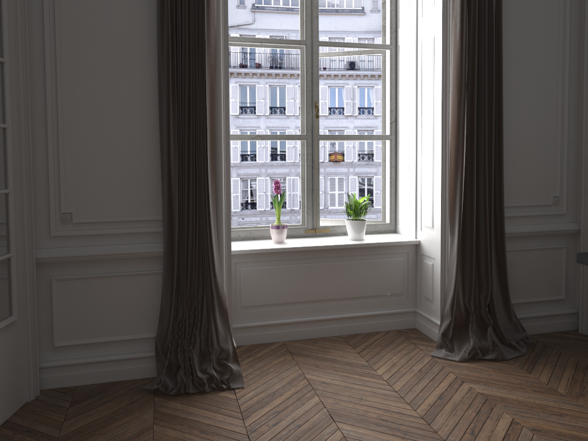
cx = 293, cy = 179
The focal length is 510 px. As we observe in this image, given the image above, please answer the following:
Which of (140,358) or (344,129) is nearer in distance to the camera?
(140,358)

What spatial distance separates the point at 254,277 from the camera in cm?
361

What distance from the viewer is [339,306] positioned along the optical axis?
12.4 feet

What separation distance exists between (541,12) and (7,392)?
4.16 metres

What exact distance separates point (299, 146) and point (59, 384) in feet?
14.9

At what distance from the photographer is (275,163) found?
689cm

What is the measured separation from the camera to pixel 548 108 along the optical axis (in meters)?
3.76

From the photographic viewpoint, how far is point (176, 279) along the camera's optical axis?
3031 millimetres

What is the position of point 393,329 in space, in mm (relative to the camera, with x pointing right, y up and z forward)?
(759, -1153, 3887)

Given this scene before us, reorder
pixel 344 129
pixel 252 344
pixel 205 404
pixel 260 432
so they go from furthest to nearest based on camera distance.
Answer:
pixel 344 129 → pixel 252 344 → pixel 205 404 → pixel 260 432

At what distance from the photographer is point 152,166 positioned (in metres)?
3.07

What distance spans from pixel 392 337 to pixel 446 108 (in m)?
1.70

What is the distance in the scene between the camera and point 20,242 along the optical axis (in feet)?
8.98

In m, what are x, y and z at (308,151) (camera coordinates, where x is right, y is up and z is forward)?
(0.11, 0.22, 3.99)

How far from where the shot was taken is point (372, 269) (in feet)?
12.6

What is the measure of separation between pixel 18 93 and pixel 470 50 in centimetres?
279

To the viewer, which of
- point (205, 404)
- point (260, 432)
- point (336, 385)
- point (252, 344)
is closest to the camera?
point (260, 432)

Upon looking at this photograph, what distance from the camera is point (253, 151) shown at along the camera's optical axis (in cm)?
682

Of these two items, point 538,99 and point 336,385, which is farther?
point 538,99

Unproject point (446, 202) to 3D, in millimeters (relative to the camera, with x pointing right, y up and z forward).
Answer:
(1069, -166, 3560)

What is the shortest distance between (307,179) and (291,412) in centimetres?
182

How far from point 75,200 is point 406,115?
8.16 feet

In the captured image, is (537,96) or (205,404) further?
(537,96)
